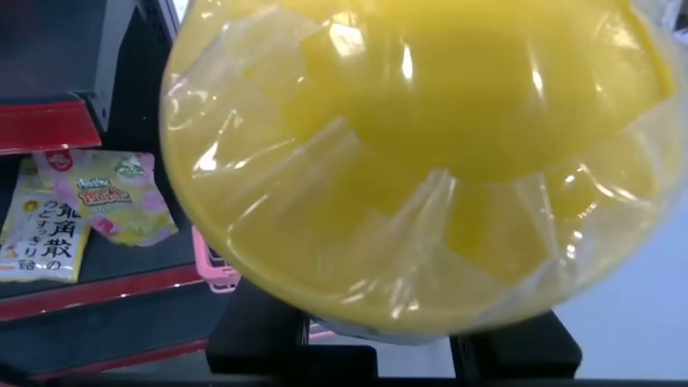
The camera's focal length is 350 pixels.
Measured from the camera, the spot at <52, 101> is 29.2 cm away.
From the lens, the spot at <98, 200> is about 57.0 cm away.
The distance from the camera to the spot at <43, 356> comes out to 90.2 cm.
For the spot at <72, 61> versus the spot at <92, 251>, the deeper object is the spot at <92, 251>.
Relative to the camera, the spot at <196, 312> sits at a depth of 98.7 cm.
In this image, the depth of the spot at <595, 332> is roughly 111.0 cm.
